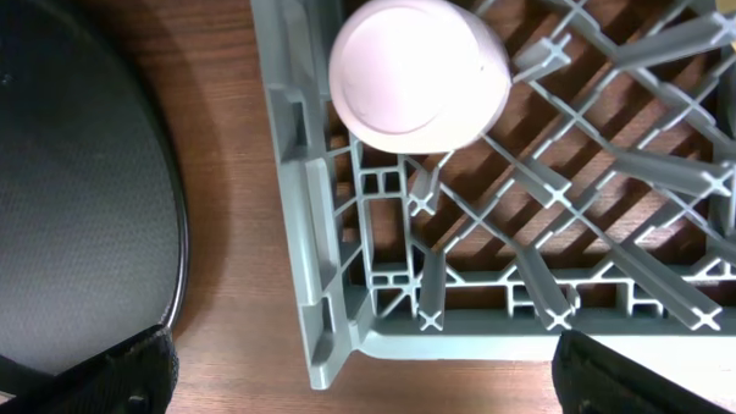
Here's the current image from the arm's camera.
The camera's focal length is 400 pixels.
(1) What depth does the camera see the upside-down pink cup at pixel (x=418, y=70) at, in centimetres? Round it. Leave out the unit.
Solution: 14
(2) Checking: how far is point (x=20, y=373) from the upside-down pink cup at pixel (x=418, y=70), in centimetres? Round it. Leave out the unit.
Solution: 46
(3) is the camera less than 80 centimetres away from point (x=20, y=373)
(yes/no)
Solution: yes
